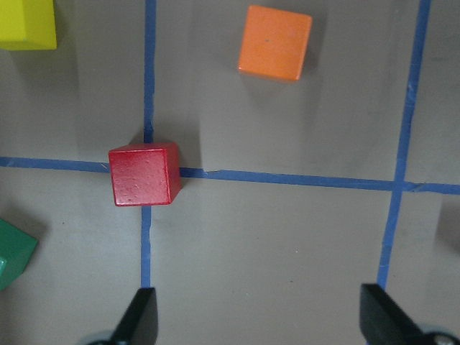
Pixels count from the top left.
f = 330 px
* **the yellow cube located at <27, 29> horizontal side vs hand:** left
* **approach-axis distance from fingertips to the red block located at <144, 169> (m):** 0.12
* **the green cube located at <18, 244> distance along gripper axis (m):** 0.16
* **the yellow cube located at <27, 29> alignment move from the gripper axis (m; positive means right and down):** -0.18, -0.16
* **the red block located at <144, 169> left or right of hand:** left
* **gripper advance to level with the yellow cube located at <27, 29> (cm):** 12
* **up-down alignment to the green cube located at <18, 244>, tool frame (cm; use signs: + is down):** 3
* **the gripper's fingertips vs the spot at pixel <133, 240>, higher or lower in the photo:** lower
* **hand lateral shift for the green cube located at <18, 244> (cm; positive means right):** -22
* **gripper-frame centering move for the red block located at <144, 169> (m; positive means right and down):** -0.08, -0.05
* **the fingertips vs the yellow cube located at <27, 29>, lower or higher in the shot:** lower
